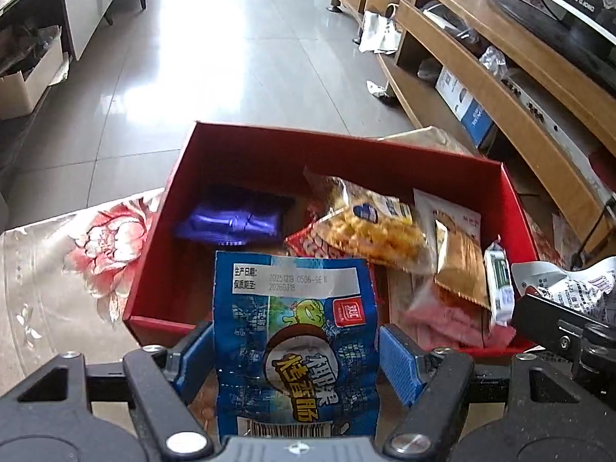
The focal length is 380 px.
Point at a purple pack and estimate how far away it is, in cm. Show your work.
Position in the image: (233, 221)
Edges: (192, 209), (282, 227)
Apparent size = √((282 − 192)² + (227 − 209)²) = 92 px
True size ≈ 6.8 cm
Distance from the camera = focal length × true size ÷ apparent size = 380 × 6.8 ÷ 92 = 28.1 cm
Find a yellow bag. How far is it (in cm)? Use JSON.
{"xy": [372, 229], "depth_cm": 25.3}
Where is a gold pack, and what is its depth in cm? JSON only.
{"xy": [459, 265], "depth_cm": 25.4}
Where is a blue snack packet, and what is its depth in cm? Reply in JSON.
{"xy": [295, 337], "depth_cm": 14.0}
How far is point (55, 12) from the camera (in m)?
0.654
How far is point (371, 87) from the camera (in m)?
1.005
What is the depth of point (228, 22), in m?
1.232
